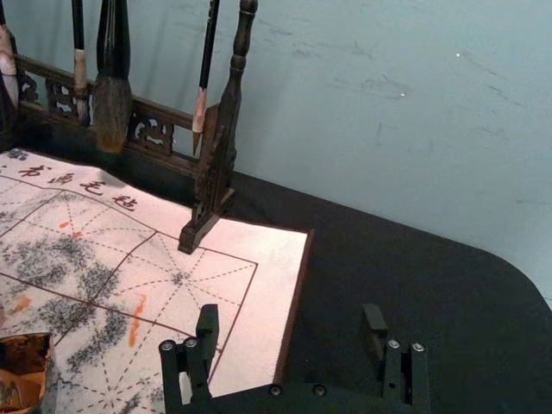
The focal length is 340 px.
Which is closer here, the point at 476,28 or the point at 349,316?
the point at 349,316

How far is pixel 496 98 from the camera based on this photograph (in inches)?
13.99

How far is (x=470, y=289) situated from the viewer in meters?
0.360

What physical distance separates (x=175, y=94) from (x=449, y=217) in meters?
0.379

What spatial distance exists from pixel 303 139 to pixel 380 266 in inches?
6.89

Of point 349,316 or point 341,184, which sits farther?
point 341,184

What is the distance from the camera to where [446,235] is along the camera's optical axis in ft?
1.434

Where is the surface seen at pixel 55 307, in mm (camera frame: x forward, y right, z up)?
(231, -150, -69)

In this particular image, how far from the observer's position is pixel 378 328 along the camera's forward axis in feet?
0.484

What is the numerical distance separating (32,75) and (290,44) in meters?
0.310

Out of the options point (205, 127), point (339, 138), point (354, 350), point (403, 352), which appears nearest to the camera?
point (403, 352)

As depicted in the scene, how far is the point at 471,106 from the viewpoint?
1.193 ft

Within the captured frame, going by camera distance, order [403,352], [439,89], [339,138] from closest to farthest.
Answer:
[403,352] → [439,89] → [339,138]

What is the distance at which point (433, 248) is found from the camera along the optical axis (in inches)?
15.94

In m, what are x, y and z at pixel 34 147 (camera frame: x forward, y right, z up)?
(0.385, -0.275, 0.069)

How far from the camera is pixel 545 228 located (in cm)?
41.1

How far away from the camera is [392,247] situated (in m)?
0.386

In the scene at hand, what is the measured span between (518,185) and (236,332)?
1.196ft

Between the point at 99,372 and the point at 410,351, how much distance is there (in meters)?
0.178

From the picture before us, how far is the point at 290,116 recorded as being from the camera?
16.02 inches

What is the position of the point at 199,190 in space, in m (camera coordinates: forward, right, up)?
(0.293, -0.064, 0.015)

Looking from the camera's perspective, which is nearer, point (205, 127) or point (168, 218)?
point (205, 127)

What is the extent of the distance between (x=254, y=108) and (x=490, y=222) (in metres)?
0.326
